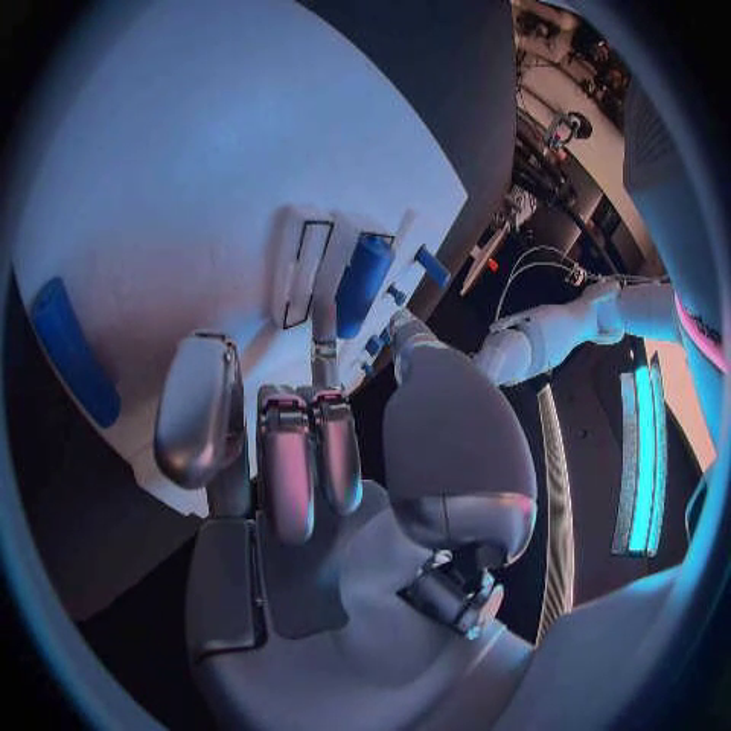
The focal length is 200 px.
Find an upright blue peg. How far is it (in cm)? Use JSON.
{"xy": [364, 284], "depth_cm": 12.0}
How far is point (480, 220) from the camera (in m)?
0.402
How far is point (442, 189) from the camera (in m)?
0.171
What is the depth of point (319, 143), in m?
0.068
